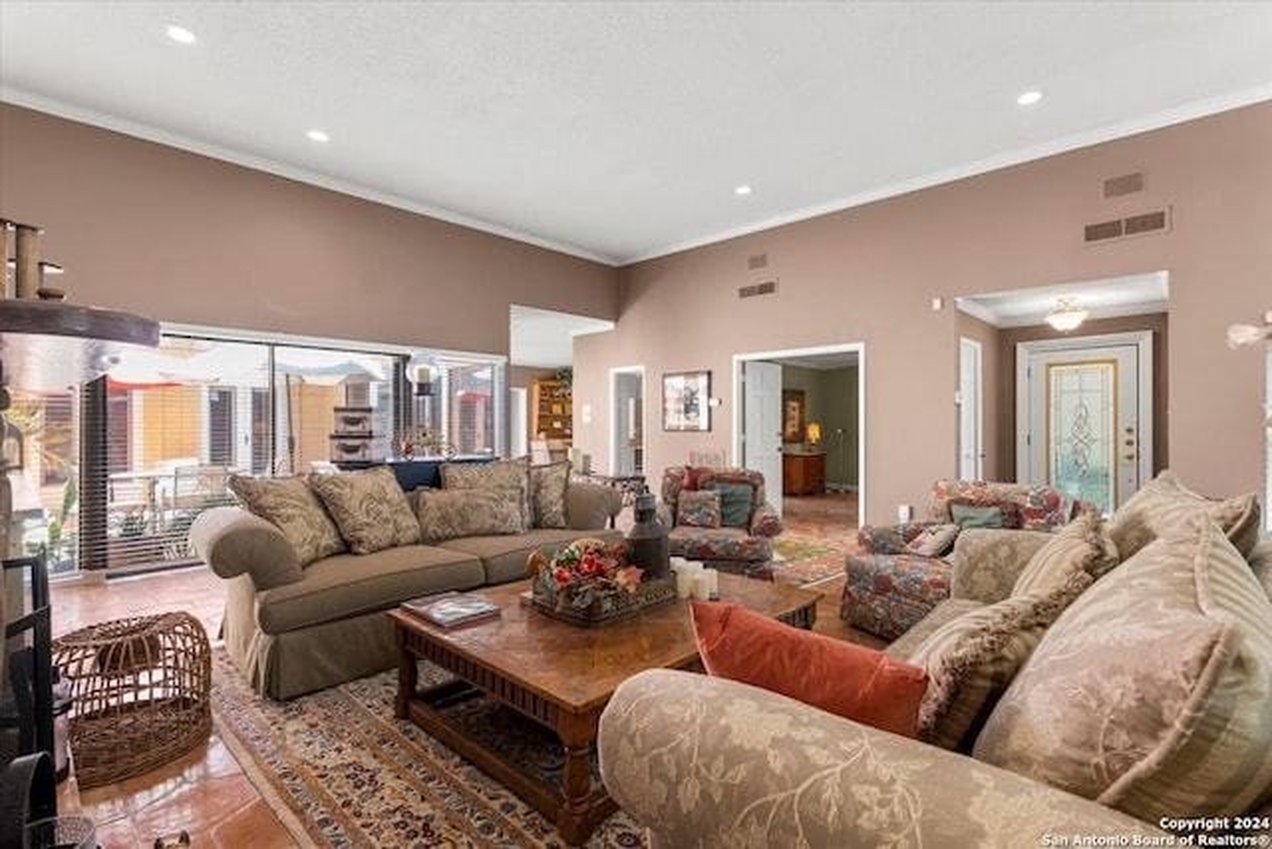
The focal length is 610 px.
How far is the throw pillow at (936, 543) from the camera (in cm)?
355.6
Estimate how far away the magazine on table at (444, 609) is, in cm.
242.8
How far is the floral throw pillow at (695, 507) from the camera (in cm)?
446.9
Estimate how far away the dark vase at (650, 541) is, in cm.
254.3
